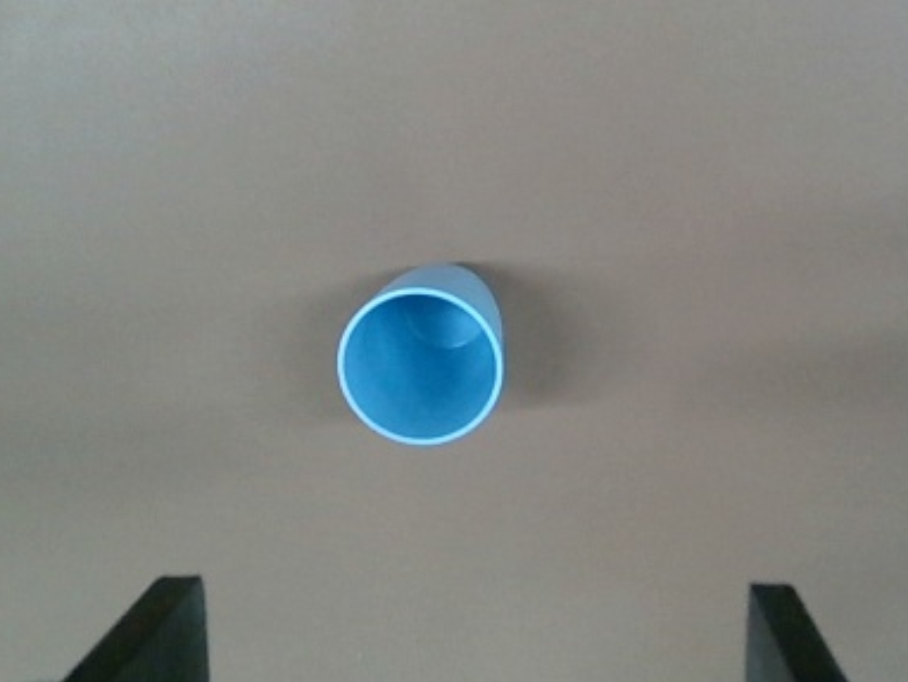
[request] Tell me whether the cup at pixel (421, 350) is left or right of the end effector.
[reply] Left.
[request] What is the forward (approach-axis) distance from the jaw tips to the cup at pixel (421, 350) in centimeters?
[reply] Approx. 35.5 cm.
